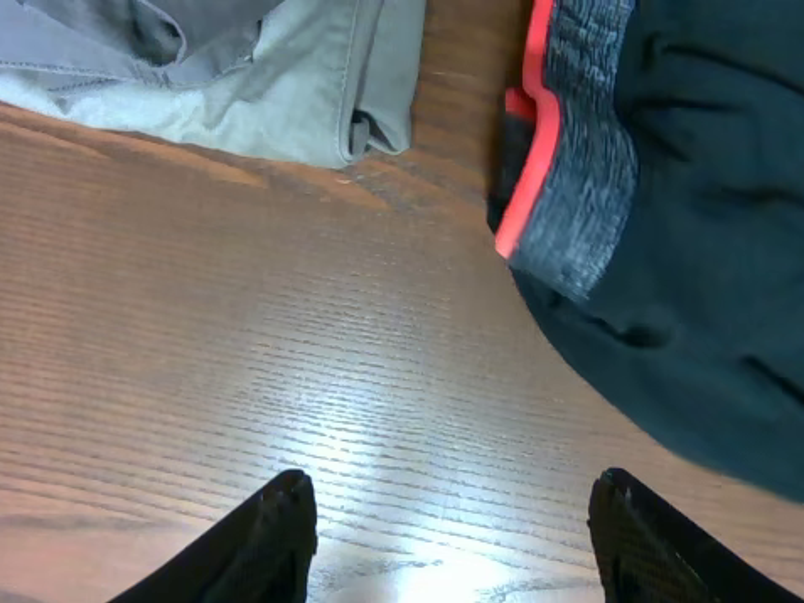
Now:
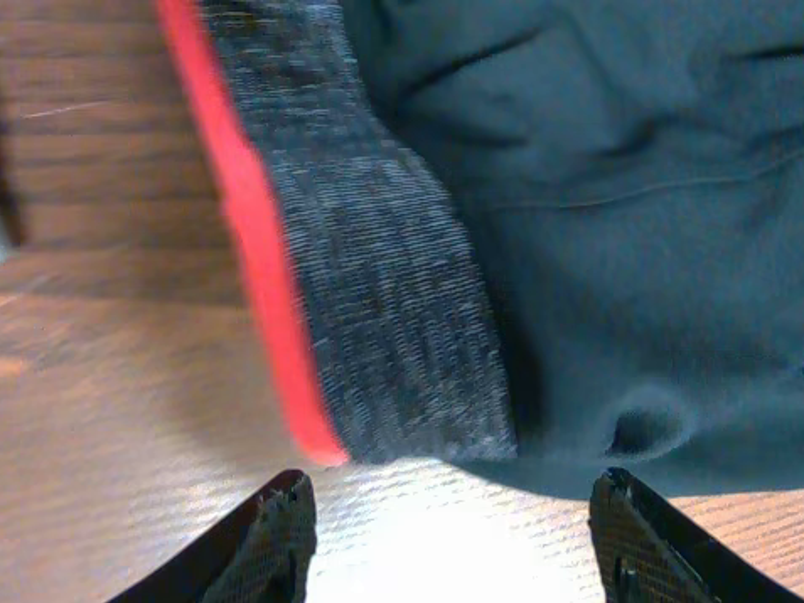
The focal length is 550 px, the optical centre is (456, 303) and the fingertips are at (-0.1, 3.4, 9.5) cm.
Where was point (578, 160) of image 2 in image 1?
[715, 187]
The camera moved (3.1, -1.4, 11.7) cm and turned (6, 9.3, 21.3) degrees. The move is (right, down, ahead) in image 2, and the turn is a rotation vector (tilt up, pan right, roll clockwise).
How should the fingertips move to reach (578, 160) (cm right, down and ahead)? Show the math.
In image 1: (715, 187)
Lens distortion: too large to triangulate
Depth ≈ 19.0 cm
Right of the camera = (x - centre x) · depth / focal length = (578 - 456) · 19.0 / 550 = 4.2 cm
Down from the camera = (y - centre y) · depth / focal length = (160 - 303) · 19.0 / 550 = -4.9 cm
Offset = (right, down, depth) - fingertips = (4.2, -4.9, 19.0) - (-0.1, 3.4, 9.5) = (4.3, -8.3, 9.5) cm
If I closed now, would that point be between the fingertips? no
